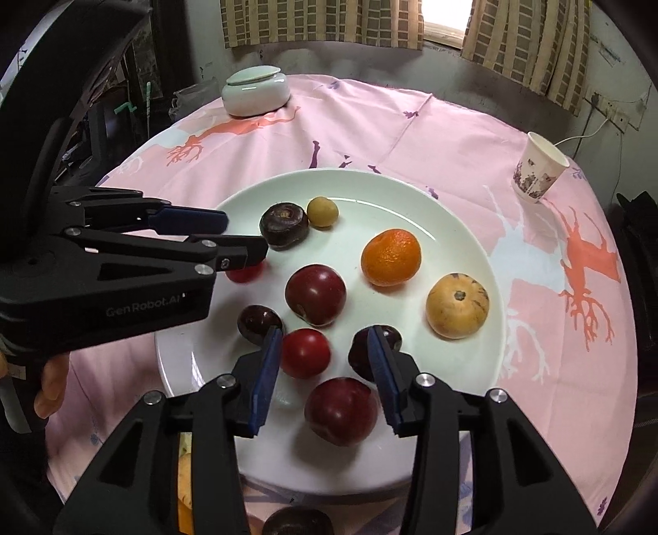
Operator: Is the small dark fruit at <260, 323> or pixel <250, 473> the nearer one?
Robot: pixel <250, 473>
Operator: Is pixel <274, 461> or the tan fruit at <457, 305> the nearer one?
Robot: pixel <274, 461>
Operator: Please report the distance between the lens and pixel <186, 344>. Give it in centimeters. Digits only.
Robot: 15.9
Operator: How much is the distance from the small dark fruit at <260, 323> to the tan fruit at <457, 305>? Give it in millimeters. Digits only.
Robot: 127
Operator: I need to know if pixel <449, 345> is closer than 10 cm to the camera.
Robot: No.
